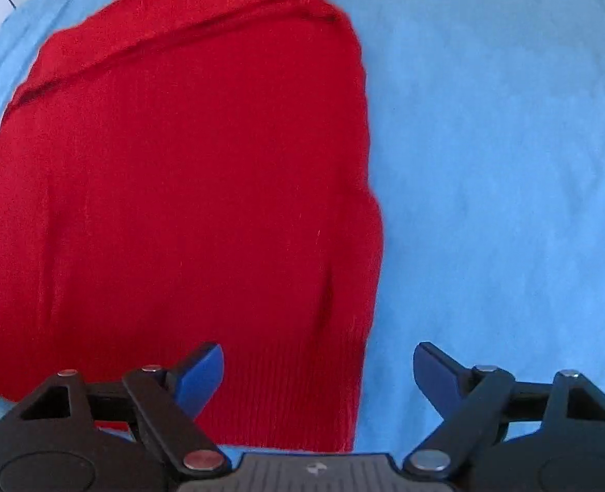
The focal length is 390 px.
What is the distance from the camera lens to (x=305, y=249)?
8.29 inches

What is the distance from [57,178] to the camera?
0.287 metres

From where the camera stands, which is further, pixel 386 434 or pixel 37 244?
pixel 37 244

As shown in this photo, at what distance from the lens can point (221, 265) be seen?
0.217 metres

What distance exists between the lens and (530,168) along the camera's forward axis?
8.30 inches

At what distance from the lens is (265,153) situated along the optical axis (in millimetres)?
247

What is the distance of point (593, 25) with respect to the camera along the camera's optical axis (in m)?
0.263

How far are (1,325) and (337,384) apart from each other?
0.258m

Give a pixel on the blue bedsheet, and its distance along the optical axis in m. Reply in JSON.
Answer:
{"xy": [542, 171], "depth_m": 0.208}

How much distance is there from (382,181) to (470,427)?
17.8 cm

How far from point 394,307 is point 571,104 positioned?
21.4cm

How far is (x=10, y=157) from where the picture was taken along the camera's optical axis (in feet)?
1.093

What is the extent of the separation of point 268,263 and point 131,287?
0.294 feet

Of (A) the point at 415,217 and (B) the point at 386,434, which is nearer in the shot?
(B) the point at 386,434

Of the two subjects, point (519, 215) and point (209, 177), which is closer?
point (519, 215)

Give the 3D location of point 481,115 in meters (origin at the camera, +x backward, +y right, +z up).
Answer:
(-0.236, 0.122, 0.091)

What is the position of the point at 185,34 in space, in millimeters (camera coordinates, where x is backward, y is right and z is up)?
(-353, -125, 224)

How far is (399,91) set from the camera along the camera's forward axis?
0.845ft
